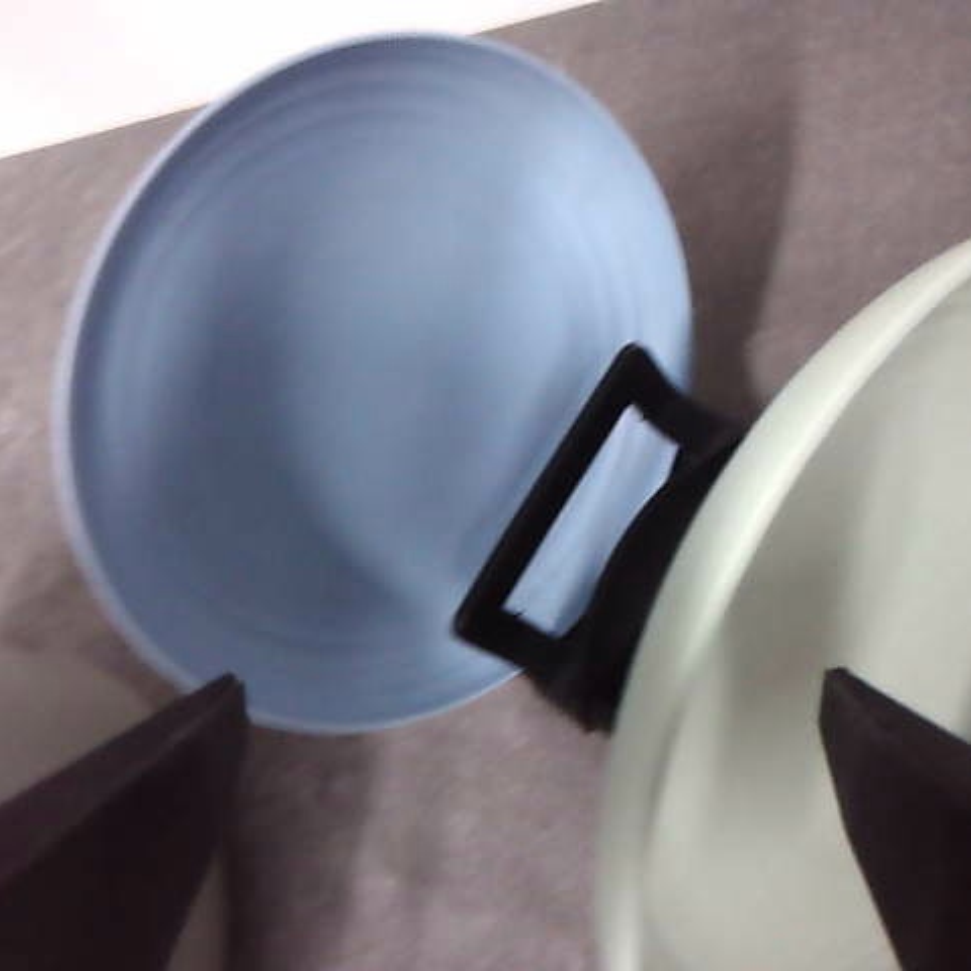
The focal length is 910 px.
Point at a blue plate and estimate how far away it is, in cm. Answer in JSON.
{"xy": [359, 298], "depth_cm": 26.7}
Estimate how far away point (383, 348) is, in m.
0.276
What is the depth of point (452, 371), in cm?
29.0
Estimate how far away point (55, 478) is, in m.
0.486
